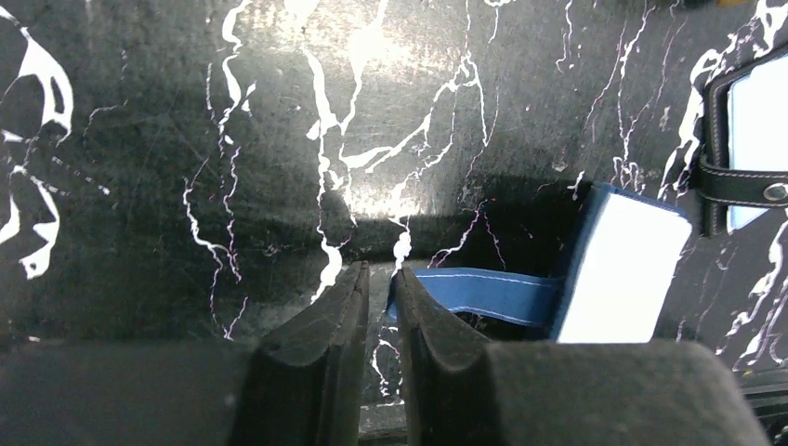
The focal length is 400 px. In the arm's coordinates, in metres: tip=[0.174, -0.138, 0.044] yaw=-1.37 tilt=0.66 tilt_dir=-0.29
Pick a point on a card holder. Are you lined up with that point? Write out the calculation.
Card holder: at (728, 186)
Going straight down, the gripper lands at: (355, 245)
Offset right in the image ≈ 0.210 m
Offset up in the image ≈ 0.018 m
Image right, in the arm's axes = (cos(yaw), sin(yaw)) = (cos(-1.37), sin(-1.37)) = (0.199, -0.980)
Image up, in the arm's axes = (-sin(yaw), cos(yaw)) = (0.980, 0.199)
Move = offset right × image right + offset up × image up = 0.210 × (0.199, -0.980) + 0.018 × (0.980, 0.199) = (0.059, -0.202) m
Goal = tip + move = (0.174, -0.138) + (0.059, -0.202) = (0.233, -0.340) m
Distance to move = √(0.059² + (-0.202)²) = 0.210 m
Lined up (within 0.02 m)? 0.210 ≥ 0.02, so no
